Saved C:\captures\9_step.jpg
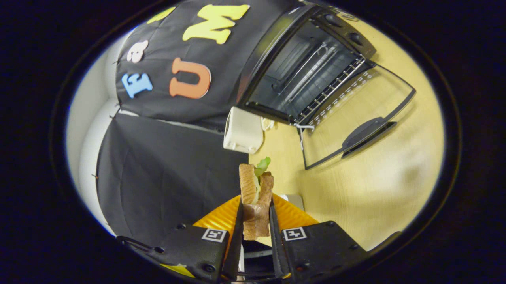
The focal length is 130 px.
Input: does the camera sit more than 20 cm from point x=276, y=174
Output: Yes.
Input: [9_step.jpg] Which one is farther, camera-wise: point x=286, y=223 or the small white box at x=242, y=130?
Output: The small white box at x=242, y=130.
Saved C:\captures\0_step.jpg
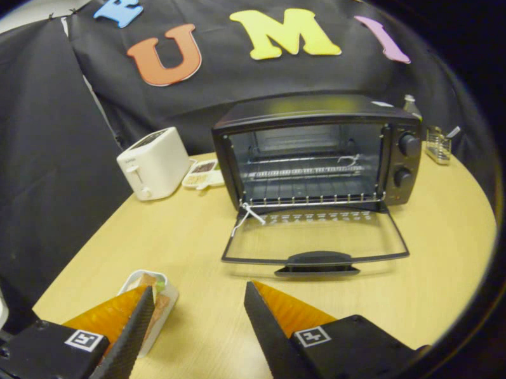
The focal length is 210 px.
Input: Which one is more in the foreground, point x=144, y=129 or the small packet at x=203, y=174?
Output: The small packet at x=203, y=174.
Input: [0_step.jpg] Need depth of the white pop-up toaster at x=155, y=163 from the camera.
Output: 46.2 cm.
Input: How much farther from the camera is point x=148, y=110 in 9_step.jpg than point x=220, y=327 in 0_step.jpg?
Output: 53.8 cm.
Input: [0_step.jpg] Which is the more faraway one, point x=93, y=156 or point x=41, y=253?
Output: Point x=93, y=156.
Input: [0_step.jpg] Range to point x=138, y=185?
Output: 48.5 cm.
